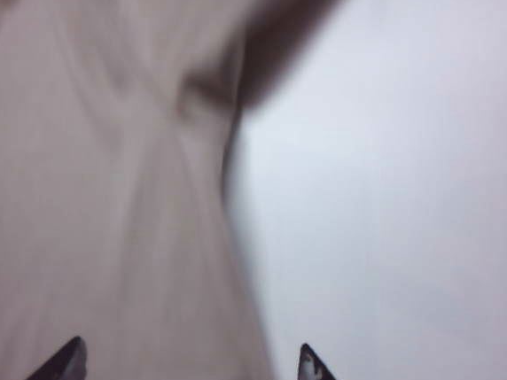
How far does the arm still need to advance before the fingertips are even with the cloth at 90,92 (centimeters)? The fingertips would draw level with the cloth at 90,92 after a forward move of 18.0 centimeters.
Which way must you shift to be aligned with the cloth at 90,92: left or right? With the gripper as reference, the cloth at 90,92 sits to the left.
